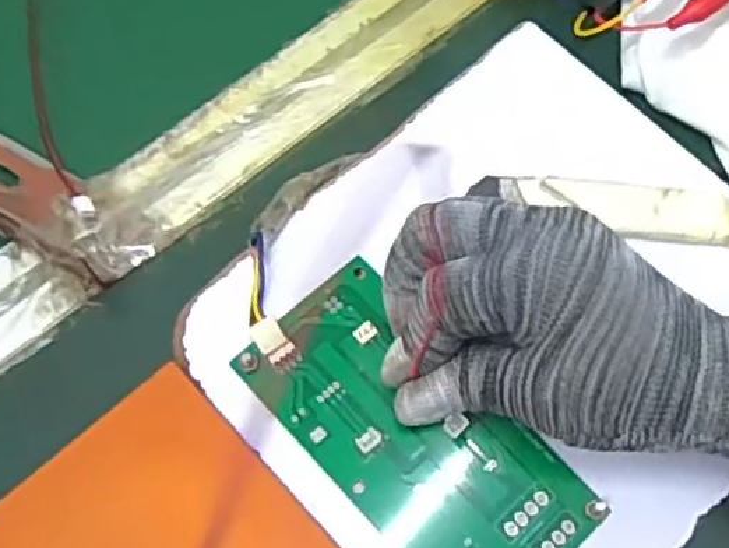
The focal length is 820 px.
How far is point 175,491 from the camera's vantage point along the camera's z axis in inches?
11.75

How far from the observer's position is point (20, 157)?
36.9cm

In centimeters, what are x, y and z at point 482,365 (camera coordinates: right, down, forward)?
(4.0, 3.1, 27.7)

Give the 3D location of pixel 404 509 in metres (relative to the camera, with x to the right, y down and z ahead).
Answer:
(0.014, 0.084, 0.289)

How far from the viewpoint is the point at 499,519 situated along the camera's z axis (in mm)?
284

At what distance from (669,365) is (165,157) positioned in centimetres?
23.2

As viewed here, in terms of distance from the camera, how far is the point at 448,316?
26.3cm

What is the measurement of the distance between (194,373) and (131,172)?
0.339 feet

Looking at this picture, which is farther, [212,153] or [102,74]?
[102,74]

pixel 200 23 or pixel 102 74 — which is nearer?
pixel 102 74

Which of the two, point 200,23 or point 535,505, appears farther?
point 200,23

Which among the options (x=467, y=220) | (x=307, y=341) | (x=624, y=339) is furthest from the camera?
(x=307, y=341)

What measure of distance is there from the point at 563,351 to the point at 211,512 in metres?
0.140

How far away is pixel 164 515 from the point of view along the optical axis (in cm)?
29.5

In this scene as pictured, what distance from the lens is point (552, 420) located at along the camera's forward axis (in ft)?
0.842

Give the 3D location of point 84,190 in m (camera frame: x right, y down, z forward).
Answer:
(-0.116, -0.034, 0.357)

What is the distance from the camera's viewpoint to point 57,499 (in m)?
0.293

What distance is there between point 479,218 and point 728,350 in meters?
0.090

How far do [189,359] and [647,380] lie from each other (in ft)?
0.547

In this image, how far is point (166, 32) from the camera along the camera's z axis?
496 mm

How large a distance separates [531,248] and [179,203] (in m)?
0.172

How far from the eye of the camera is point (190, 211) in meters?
0.359

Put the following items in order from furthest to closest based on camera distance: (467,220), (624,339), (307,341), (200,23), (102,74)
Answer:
(200,23)
(102,74)
(307,341)
(467,220)
(624,339)
